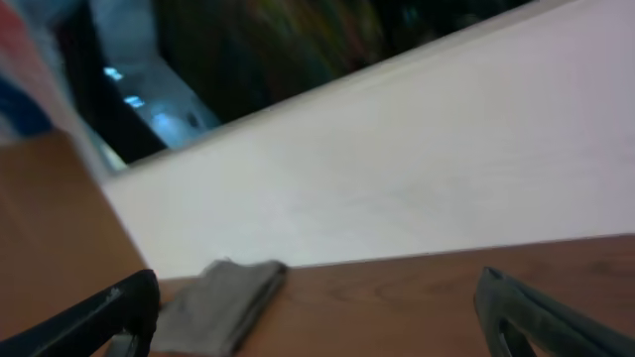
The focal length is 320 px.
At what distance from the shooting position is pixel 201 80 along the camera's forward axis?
76.2 centimetres

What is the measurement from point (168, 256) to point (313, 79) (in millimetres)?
710

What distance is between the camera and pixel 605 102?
43.6cm

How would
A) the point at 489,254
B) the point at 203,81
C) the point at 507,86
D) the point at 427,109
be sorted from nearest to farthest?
1. the point at 507,86
2. the point at 427,109
3. the point at 489,254
4. the point at 203,81

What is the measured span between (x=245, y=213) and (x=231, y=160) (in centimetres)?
13.7

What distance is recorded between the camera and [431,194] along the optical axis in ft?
1.880

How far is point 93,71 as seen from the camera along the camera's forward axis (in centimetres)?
86.4

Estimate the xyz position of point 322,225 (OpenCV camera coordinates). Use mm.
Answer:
(18, 104, 696)

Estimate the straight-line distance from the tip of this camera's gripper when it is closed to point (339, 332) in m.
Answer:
0.490

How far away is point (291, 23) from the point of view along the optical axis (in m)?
0.632

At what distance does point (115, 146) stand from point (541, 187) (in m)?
1.062

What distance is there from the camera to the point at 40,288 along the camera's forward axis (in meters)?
0.809

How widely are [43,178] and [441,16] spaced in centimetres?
103.6

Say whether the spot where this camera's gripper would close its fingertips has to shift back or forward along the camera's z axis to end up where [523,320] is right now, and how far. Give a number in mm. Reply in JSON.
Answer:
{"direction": "back", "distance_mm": 22}

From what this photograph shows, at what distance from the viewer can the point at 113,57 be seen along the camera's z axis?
825mm

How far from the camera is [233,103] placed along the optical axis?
75.2cm

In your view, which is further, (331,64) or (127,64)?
(127,64)

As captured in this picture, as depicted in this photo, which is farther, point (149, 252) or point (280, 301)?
point (149, 252)

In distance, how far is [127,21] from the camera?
2.531ft

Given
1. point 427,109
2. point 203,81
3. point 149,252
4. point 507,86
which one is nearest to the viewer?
point 507,86

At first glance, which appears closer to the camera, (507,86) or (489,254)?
(507,86)

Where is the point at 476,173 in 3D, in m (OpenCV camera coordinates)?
(0.268, -0.007, 0.531)

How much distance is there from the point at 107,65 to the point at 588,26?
100.3cm

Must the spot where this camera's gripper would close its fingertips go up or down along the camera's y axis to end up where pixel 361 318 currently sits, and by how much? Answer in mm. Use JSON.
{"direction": "down", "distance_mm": 203}

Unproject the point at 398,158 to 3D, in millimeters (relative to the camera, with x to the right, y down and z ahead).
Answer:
(148, -34, 571)

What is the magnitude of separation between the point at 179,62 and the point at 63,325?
814 mm

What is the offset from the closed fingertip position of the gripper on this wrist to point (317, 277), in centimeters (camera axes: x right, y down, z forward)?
(0.5, 18.5, 61.3)
